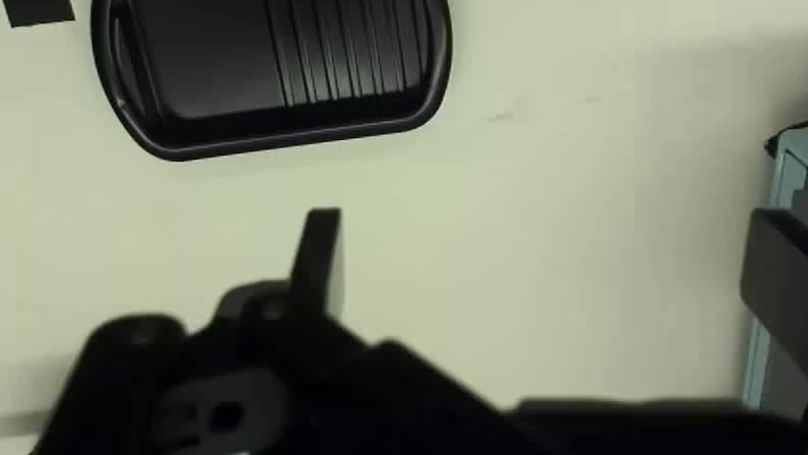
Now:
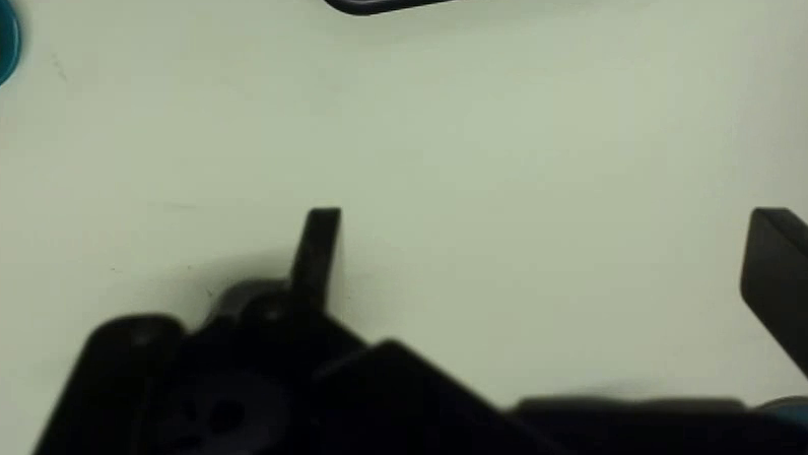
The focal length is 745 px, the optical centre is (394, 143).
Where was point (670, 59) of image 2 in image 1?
[471, 198]
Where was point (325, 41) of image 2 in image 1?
[155, 174]
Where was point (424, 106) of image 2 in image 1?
[249, 230]
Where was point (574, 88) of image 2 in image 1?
[383, 221]
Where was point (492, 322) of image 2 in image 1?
hidden
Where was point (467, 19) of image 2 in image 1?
[281, 160]
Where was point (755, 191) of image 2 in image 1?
[561, 314]
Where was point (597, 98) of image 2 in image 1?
[406, 229]
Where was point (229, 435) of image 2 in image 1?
on the gripper
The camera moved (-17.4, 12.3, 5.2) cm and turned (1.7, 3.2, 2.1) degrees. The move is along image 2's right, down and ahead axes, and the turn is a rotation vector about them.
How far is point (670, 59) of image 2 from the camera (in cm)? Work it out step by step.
Match in image 1: (471, 198)
Lens distortion: small
With the camera's turn undone = (471, 198) rotated by (-1.7, -3.2, -2.1) degrees = (432, 218)
Shift in x = 432 - 670 = -238 px
Pixels from centre = 432 - 394 = 38 px
Depth = (focal length · move right - pixels from centre · move ahead) / shift = (745 · (-17.4) - 38 · 5.2) / (-238) = (-12963 - 197.6) / (-238) = -13160.6 / (-238) = 55.3 cm
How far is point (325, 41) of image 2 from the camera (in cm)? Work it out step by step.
Match in image 1: (155, 174)
Lens distortion: small
With the camera's turn undone = (155, 174) rotated by (-1.7, -3.2, -2.1) degrees = (109, 207)
Shift in x = 109 - 325 = -216 px
Pixels from centre = 109 - 394 = -285 px
Depth = (focal length · move right - pixels from centre · move ahead) / shift = (745 · (-17.4) - (-285) · 5.2) / (-216) = (-12963 - (-1482)) / (-216) = -11481 / (-216) = 53.2 cm
